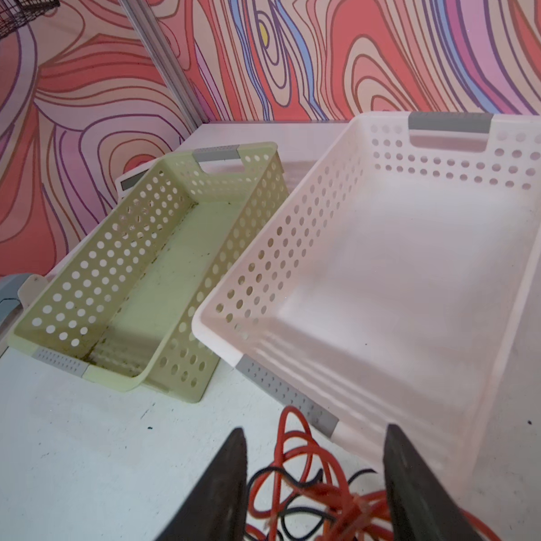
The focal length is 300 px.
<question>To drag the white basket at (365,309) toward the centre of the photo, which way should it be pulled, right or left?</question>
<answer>left</answer>
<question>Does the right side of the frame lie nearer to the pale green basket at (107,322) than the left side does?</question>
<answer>no</answer>
